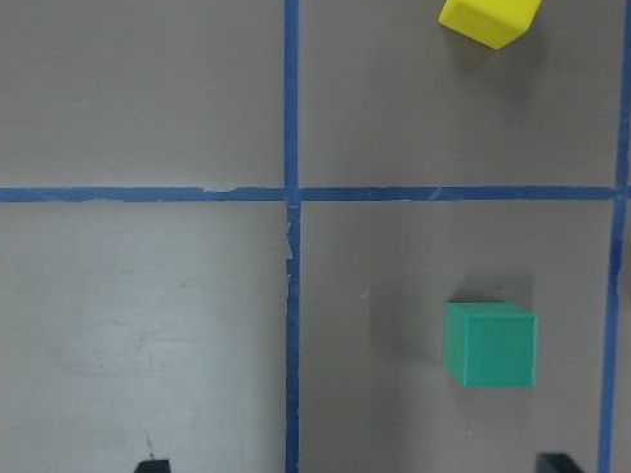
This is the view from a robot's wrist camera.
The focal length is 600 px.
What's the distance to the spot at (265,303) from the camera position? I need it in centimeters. 43.5
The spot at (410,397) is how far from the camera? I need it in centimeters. 44.6
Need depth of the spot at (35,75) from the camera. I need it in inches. 16.3
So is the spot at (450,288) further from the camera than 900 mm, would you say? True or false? false
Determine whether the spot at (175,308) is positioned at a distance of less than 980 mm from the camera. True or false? true
